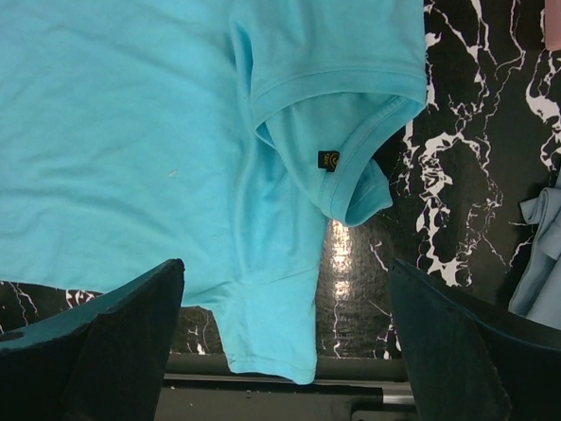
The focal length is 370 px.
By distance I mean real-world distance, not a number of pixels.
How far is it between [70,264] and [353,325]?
0.949 feet

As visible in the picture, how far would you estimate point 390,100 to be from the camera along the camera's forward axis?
28.6 cm

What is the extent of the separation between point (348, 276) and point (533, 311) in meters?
0.155

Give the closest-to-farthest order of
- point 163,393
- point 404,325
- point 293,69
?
1. point 404,325
2. point 293,69
3. point 163,393

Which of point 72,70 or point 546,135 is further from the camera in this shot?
point 72,70

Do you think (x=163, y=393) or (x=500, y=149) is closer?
(x=500, y=149)

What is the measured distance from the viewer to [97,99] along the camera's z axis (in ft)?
1.068

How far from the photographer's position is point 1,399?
0.056m

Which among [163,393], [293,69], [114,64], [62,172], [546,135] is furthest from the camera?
[163,393]

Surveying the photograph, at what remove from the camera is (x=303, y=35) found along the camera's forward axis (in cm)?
26.6

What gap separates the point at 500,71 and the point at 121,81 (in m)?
0.306

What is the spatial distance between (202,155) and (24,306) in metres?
0.269

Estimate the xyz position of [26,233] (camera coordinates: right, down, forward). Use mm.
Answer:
(-254, 23, 372)

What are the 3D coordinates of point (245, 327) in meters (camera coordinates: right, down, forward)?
(-0.034, 0.116, 0.363)

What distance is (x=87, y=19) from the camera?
0.309m

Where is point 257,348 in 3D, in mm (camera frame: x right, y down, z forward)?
(-23, 138, 367)

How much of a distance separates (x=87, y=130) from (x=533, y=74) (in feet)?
1.214

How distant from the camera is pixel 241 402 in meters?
0.394

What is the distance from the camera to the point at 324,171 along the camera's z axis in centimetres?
26.9

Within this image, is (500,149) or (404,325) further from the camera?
(500,149)

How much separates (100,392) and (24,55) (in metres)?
0.348

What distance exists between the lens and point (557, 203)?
11.17 inches

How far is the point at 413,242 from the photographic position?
32.4 centimetres
